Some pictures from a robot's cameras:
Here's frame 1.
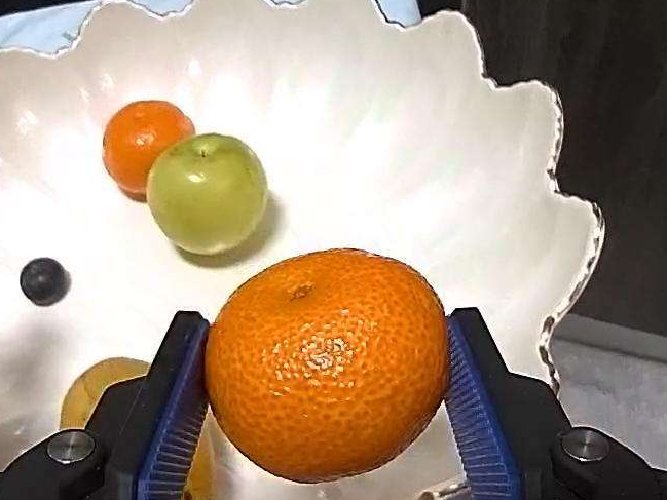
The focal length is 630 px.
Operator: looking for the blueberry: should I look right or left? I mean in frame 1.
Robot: left
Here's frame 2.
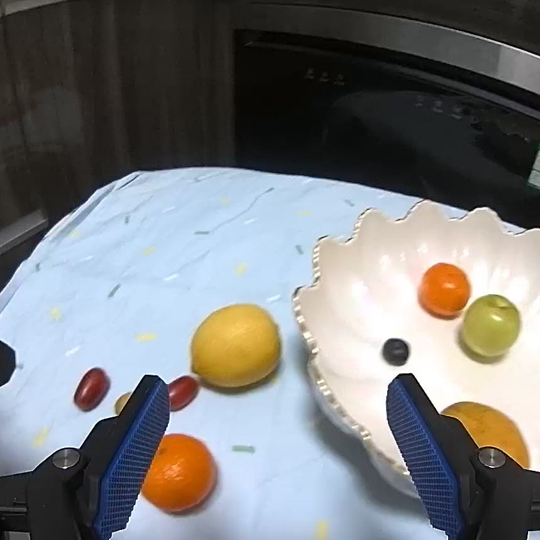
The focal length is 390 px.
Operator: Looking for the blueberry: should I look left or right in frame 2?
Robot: right
